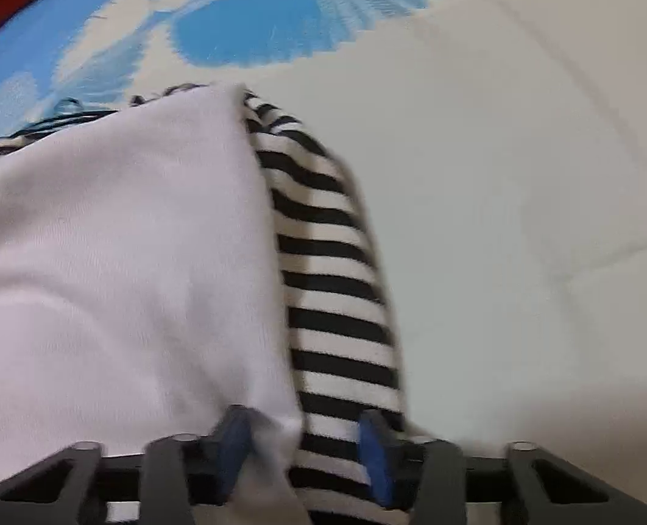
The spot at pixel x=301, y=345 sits 14.6 cm from the camera.
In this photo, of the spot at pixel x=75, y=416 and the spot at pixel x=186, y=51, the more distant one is the spot at pixel x=186, y=51.
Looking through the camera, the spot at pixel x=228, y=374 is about 13.6 cm away.
